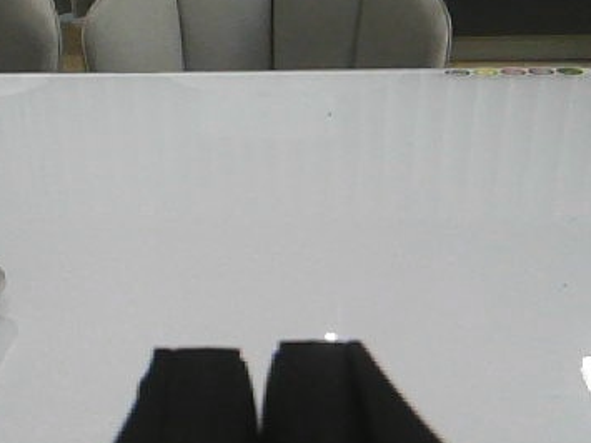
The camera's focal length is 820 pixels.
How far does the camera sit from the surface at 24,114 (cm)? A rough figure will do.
Looks like 77 centimetres.
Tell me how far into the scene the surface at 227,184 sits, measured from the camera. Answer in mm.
I'd estimate 636 millimetres.
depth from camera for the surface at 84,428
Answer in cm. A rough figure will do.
It's about 39 centimetres away.
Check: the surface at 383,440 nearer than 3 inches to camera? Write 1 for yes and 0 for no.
0
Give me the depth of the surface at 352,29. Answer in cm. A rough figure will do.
It's roughly 117 centimetres from the lens.
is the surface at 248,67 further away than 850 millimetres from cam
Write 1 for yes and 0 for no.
1
